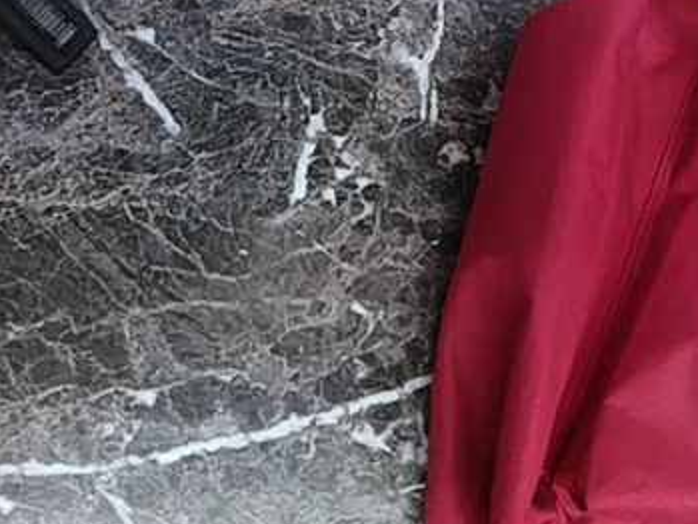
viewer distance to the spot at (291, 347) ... 27.5 cm
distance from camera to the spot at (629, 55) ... 26.4 cm
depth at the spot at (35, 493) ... 23.3 cm
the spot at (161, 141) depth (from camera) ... 25.4 cm
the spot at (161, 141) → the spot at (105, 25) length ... 5.2 cm
